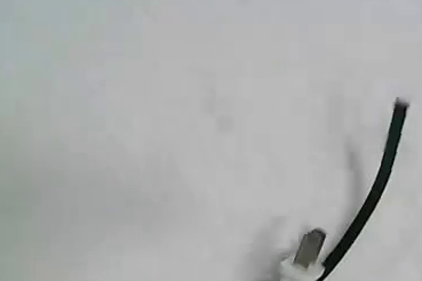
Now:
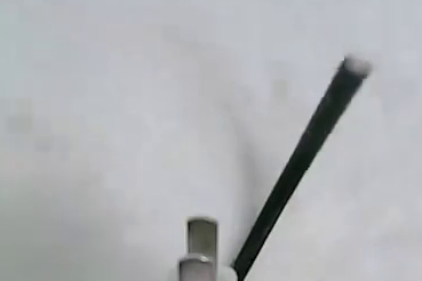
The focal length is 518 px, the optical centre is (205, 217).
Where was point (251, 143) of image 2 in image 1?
[350, 140]
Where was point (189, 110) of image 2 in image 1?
[311, 109]
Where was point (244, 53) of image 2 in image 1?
[358, 76]
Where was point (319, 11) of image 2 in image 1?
[414, 56]
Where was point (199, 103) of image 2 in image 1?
[320, 106]
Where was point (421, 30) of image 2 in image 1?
out of view
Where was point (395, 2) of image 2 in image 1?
out of view
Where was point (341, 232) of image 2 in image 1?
[404, 221]
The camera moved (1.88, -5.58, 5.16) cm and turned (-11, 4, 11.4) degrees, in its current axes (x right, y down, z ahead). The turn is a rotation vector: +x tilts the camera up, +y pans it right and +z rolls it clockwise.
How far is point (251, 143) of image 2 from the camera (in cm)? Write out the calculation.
Match in image 1: (350, 140)
Lens distortion: small
With the camera's turn undone = (350, 140) rotated by (11, -4, -11.4) degrees = (290, 12)
Parallax in y = 12 - 143 = -131 px
Pixels from centre = 12 - 217 = -205 px
Depth = (focal length * move down - pixels from centre * move ahead) / parallax = (518 * (-5.58) - (-205) * 5.16) / (-131) = (-2890.44 - (-1057.8)) / (-131) = -1832.64 / (-131) = 14.0 cm
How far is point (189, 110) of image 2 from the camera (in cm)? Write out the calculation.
Match in image 1: (311, 109)
Lens distortion: small
With the camera's turn undone = (311, 109) rotated by (11, -4, -11.4) degrees = (245, -15)
Parallax in y = -15 - 110 = -125 px
Pixels from centre = -15 - 217 = -232 px
Depth = (focal length * move down - pixels from centre * move ahead) / parallax = (518 * (-5.58) - (-232) * 5.16) / (-125) = (-2890.44 - (-1197.12)) / (-125) = -1693.32 / (-125) = 13.5 cm
